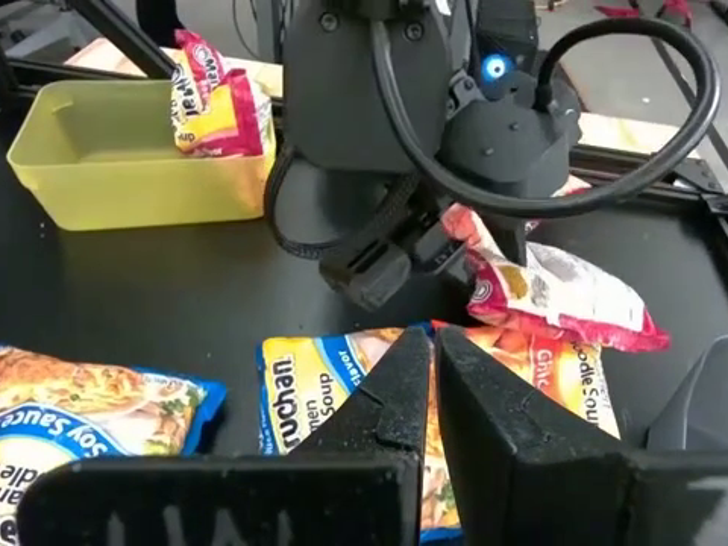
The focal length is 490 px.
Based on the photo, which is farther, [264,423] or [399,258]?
[264,423]

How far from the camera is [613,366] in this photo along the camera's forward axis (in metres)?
0.35

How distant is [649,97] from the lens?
264.9 centimetres

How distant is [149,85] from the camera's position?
441 mm

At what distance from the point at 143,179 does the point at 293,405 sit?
0.21 meters

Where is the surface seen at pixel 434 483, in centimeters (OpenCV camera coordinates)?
(3.6, 10.8, 25.4)

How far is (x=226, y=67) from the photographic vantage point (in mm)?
409

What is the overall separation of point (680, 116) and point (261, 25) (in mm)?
2253

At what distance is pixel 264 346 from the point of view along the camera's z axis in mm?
315

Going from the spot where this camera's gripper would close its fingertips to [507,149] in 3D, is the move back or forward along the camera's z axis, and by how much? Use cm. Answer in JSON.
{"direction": "forward", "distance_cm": 10.8}

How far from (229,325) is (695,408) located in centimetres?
31.4

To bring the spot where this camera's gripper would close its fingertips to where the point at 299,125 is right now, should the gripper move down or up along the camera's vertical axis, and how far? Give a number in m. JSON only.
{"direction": "up", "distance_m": 0.070}

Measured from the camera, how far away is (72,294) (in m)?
0.36

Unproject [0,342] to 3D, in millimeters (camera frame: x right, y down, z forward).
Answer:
(-233, 45, 331)

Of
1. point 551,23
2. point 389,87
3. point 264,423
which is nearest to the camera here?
point 389,87

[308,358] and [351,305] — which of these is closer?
[308,358]

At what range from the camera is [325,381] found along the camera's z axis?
0.30 metres

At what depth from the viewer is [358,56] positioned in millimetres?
164

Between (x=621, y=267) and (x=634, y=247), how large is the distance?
0.114 feet

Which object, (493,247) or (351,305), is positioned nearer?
(493,247)

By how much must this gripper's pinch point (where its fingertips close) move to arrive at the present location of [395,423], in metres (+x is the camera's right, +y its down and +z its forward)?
(-0.013, 0.002, -0.043)

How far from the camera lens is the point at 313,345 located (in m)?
0.31

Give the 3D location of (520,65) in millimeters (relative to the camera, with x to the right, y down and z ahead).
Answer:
(578, -760, 1789)

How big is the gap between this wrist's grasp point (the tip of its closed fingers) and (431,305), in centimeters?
27.0

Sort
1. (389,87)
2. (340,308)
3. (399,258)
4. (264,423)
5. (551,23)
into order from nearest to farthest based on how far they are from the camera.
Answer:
1. (389,87)
2. (399,258)
3. (264,423)
4. (340,308)
5. (551,23)

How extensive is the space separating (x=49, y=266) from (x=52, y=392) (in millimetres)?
145

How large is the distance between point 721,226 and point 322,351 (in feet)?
1.31
